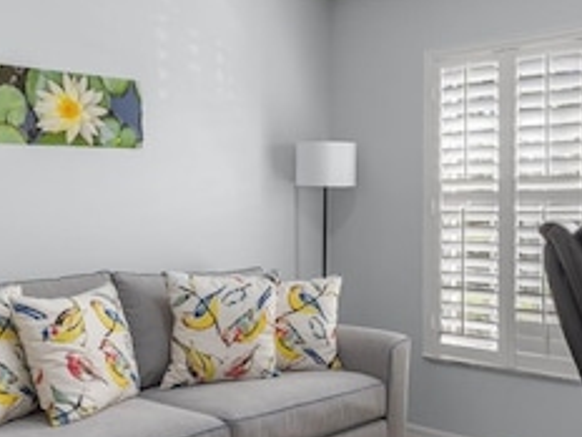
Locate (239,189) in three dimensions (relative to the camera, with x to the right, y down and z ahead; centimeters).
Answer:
(-23, -14, 428)

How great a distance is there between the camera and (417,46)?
4228mm

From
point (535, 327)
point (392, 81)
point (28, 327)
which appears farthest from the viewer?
point (392, 81)

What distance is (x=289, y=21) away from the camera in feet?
14.8

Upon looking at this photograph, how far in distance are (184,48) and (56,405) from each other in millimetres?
1817

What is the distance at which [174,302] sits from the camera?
3511mm

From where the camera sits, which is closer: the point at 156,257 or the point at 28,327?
the point at 28,327

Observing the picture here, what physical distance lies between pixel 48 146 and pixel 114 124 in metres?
0.30

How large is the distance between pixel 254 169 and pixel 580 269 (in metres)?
2.55

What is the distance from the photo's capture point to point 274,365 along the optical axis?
3499 millimetres

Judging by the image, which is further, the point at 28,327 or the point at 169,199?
the point at 169,199

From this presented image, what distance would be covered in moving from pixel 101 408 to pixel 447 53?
2268 mm

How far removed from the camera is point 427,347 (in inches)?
164

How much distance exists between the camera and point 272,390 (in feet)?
10.7

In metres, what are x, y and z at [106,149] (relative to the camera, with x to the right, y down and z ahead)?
(-0.76, -0.30, 3.77)

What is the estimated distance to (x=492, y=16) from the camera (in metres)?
3.88

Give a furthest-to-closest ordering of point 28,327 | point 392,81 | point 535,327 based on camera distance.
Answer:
point 392,81 > point 535,327 > point 28,327

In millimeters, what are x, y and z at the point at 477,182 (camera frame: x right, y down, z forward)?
(895, -174, 3940)

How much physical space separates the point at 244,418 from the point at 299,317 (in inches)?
28.4

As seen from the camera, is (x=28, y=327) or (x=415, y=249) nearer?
(x=28, y=327)

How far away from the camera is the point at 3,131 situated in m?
3.48

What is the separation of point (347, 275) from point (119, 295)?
1.46m

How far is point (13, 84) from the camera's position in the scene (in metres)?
3.50
